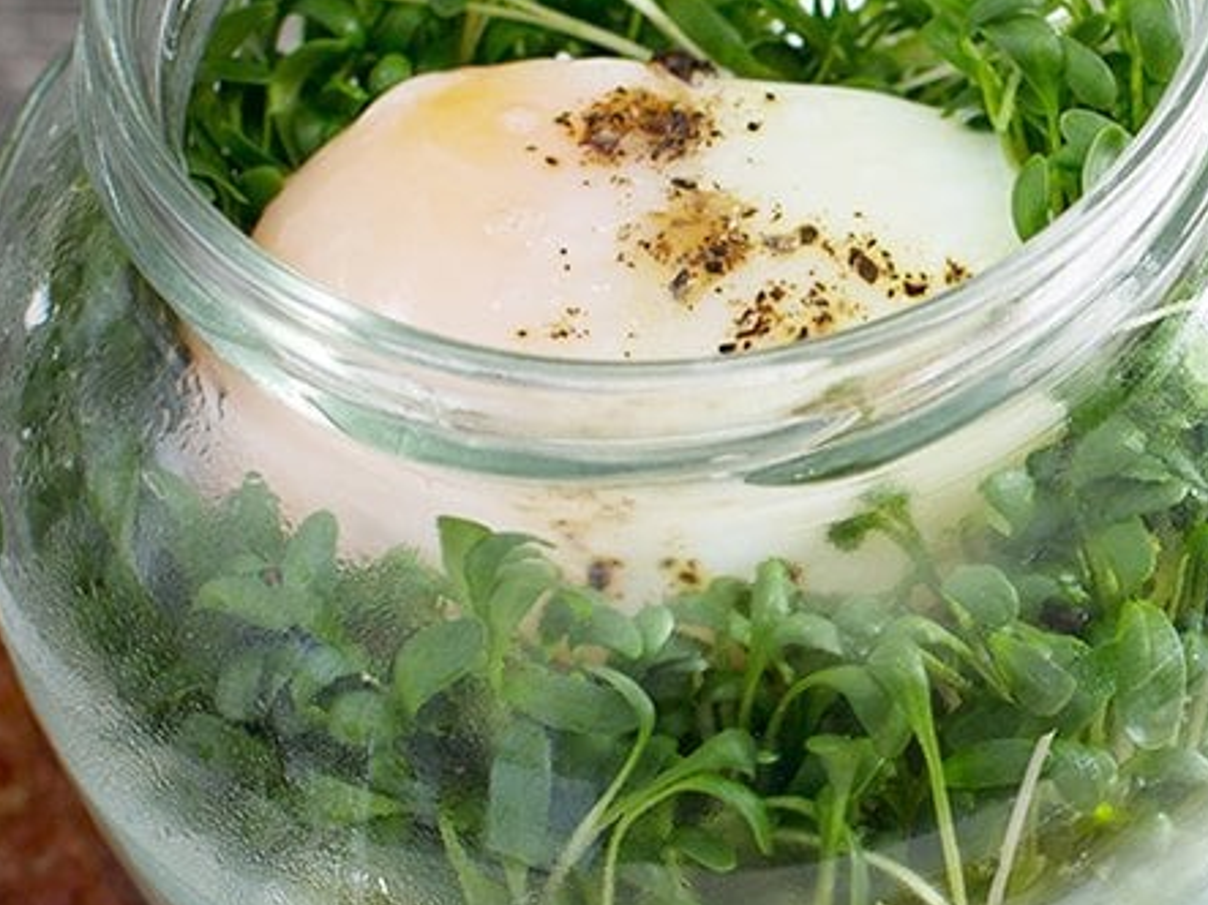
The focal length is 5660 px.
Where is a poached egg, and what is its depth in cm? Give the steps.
Position in the image: (631, 279)
Opposite edges: (211, 369), (1015, 243)
Span in the image = √((1015 − 211)² + (369 − 243)²) = 814 px
Actual span ≈ 5.7 cm
Depth = focal length × actual span / span in the image = 5660 × 5.7 / 814 = 39.6 cm
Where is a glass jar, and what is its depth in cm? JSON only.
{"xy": [860, 527], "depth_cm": 37.9}
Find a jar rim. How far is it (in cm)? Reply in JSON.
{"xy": [669, 388], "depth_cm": 36.2}
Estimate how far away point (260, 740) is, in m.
0.390
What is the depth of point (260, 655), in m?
0.387
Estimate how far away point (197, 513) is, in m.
0.392
